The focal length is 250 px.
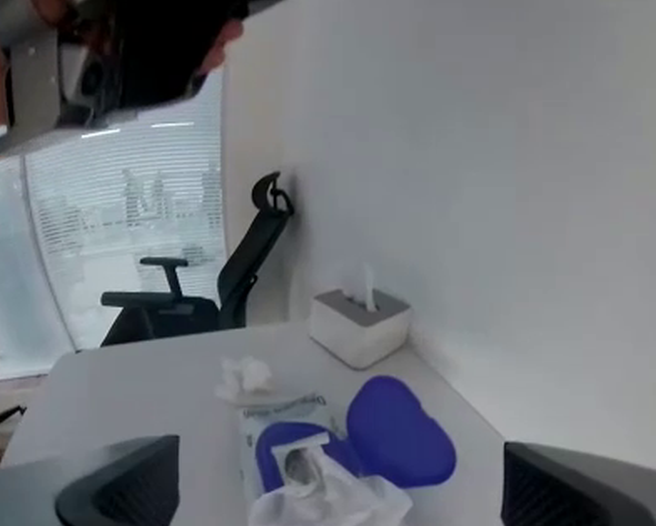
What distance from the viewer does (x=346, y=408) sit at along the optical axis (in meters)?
0.261

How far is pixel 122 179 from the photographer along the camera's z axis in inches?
53.69

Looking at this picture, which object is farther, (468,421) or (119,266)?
(119,266)

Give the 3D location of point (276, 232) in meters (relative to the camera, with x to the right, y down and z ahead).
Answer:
(-0.160, -0.096, 0.796)

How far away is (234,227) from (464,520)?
1.185 meters

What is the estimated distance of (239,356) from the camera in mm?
329

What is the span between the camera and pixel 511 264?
0.238 metres

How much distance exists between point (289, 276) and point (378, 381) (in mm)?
881

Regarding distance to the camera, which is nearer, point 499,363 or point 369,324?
point 499,363

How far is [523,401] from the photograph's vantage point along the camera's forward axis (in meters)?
0.208

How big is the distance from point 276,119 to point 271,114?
36mm

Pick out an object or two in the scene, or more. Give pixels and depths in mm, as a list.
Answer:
- white wipe (316, 523): 110 mm
- white table (129, 386): 246 mm

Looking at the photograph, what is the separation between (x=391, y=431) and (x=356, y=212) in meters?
0.436

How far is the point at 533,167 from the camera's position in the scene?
210 mm

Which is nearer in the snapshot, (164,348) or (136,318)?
(164,348)

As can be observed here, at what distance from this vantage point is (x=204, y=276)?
174.9 centimetres

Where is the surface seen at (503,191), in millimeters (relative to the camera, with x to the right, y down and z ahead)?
(186, -85, 245)

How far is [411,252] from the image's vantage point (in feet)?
1.270
